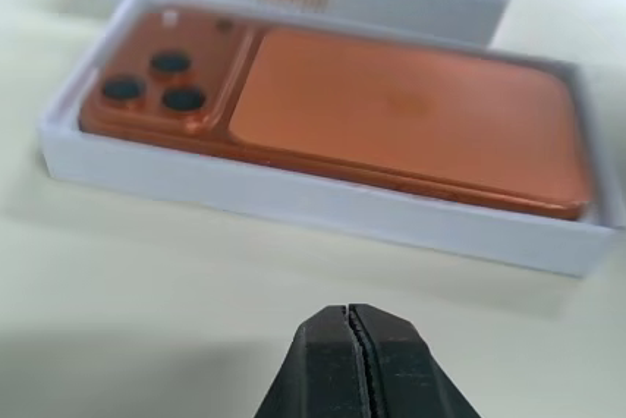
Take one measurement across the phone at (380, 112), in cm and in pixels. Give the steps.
Actual size ≈ 15.7 cm
Endpoints: (107, 62), (584, 150)
Apparent size = √((584 − 107)² + (150 − 62)²) = 485 px
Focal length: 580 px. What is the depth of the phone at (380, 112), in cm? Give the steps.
Depth = focal length × actual size ÷ apparent size = 580 × 15.7 ÷ 485 = 18.8 cm
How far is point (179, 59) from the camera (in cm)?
19.2
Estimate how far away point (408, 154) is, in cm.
17.2
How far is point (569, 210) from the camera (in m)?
0.167
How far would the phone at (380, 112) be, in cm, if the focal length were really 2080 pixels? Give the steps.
Depth = focal length × actual size ÷ apparent size = 2080 × 15.7 ÷ 485 = 67.3 cm
